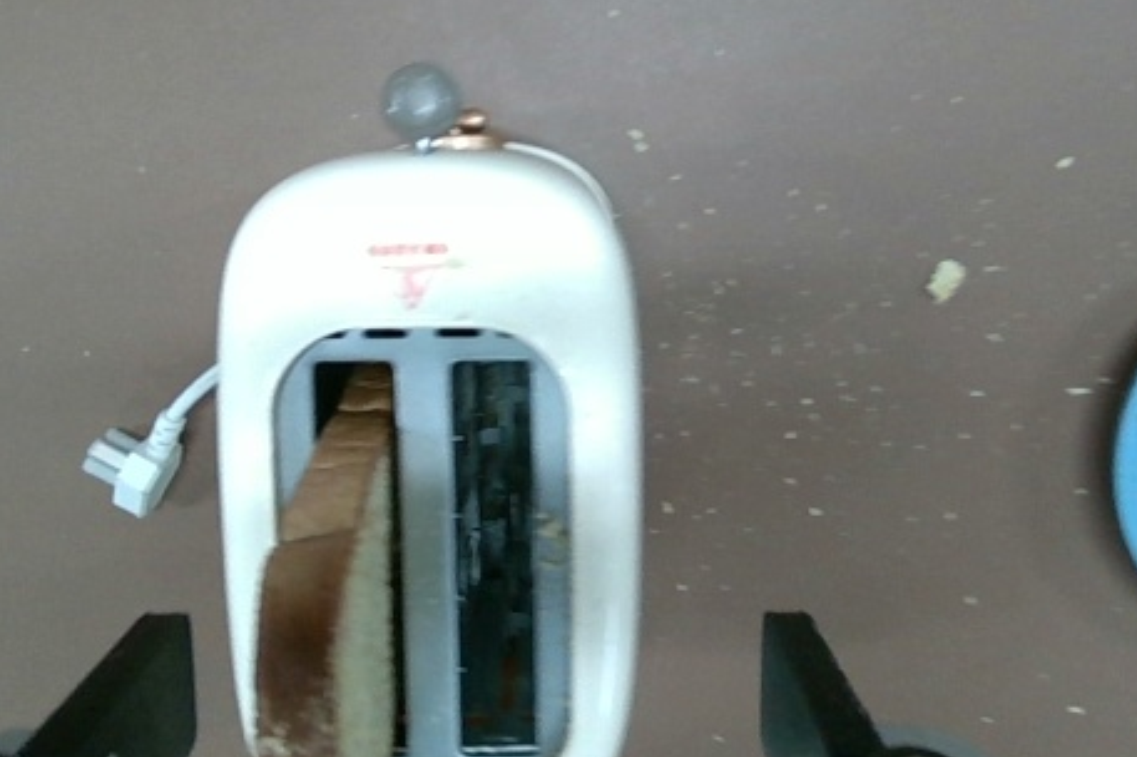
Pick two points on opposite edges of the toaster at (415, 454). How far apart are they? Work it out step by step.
Physical size ≈ 12.8 cm
Endpoints: (220, 454), (640, 454)
Size in the image = 640 − 220 = 420 px
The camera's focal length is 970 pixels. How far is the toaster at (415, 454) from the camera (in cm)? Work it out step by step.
Depth = focal length × physical size / size in the image = 970 × 12.8 / 420 = 29.6 cm
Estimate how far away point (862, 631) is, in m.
0.47
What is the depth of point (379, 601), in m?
0.28
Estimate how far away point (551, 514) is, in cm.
29.3
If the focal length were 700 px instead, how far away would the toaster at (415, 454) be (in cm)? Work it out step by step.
Depth = focal length × physical size / size in the image = 700 × 12.8 / 420 = 21.3 cm
